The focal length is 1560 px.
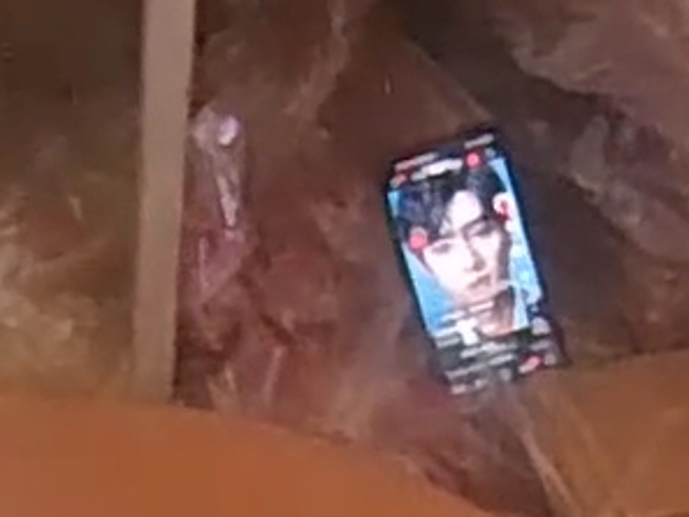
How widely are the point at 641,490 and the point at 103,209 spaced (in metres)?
0.36

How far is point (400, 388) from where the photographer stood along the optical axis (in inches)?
33.21

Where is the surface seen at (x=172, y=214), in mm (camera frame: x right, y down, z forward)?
(-88, -22, 797)

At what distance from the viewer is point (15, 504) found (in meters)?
0.76

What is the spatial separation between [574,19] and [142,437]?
32.8 centimetres

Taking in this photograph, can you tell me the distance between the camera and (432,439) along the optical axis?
82.9 centimetres

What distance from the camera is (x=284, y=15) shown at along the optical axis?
34.59 inches

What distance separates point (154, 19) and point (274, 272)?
18.8cm

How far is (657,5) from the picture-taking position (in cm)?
77.8

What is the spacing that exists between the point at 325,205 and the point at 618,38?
7.28 inches

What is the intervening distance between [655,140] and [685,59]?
0.324 ft

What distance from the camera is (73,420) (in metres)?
0.83

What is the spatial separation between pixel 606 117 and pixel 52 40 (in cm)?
46.1

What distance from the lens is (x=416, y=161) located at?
0.86m

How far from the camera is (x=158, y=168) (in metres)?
0.79

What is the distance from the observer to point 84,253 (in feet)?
3.02

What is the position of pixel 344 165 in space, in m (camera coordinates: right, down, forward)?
(0.000, -0.053, 0.900)

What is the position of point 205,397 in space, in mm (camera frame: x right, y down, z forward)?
(-76, 76, 847)
